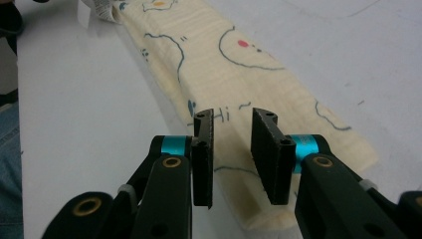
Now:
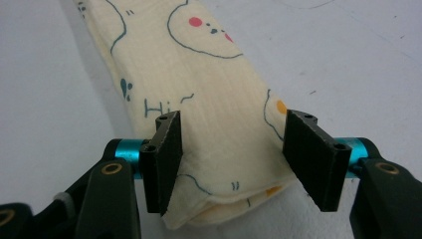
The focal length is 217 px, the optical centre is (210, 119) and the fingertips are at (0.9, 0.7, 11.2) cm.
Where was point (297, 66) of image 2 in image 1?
[341, 77]
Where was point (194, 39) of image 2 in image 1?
[244, 57]
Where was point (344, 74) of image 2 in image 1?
[396, 79]
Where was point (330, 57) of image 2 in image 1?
[378, 63]
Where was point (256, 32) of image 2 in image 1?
[296, 49]
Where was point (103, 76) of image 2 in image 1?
[168, 108]
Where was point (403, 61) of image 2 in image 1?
out of view
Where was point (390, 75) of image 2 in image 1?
out of view
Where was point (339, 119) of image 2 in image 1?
[394, 127]
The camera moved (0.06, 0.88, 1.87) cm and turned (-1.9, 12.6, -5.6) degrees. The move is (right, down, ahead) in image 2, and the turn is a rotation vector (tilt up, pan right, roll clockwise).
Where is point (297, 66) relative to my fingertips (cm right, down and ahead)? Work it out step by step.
Same point in image 1: (341, 77)
Lens distortion: small
Without the rotation = (341, 77) rotated by (1.9, -12.6, 5.6) degrees = (287, 84)
Shift in y = 84 − 66 = 18 px
Pixels from centre = 84 − 119 = -35 px
Depth = (focal length × move down − pixels from centre × move ahead) / shift = (217 × 0.88 − (-35) × 1.87) / 18 = (190.96 − (-65.45)) / 18 = 256.41 / 18 = 14.2 cm
Right of the camera = (x − centre x) × depth / focal length = (297 − 210) × 14.2 / 217 = 5.7 cm
Down from the camera = (y − centre y) × depth / focal length = (66 − 119) × 14.2 / 217 = -3.5 cm
From the fingertips = (right, down, depth) − fingertips = (5.7, -3.5, 14.2) − (0.9, 0.7, 11.2) = (4.8, -4.2, 3.0) cm
Is that point where the fingertips would close? no
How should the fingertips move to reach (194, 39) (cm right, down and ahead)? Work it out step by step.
Same point in image 1: (244, 57)
Lens distortion: too large to triangulate
Estimated depth ≈ 14.1 cm
Right of the camera = (x − centre x) × depth / focal length = (194 − 210) × 14.1 / 217 = -1.0 cm
Down from the camera = (y − centre y) × depth / focal length = (39 − 119) × 14.1 / 217 = -5.2 cm
From the fingertips = (right, down, depth) − fingertips = (-1.0, -5.2, 14.1) − (0.9, 0.7, 11.2) = (-1.9, -5.9, 2.9) cm
Is that point where the fingertips would close? no
